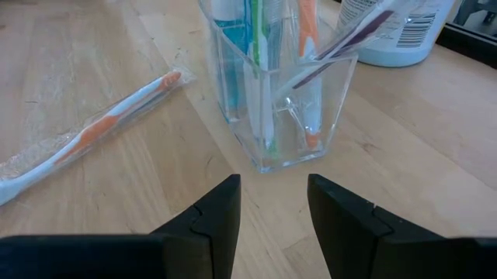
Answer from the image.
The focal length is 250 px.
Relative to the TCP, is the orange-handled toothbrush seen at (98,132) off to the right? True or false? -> false
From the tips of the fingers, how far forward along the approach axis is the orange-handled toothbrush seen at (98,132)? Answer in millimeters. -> approximately 88 millimetres
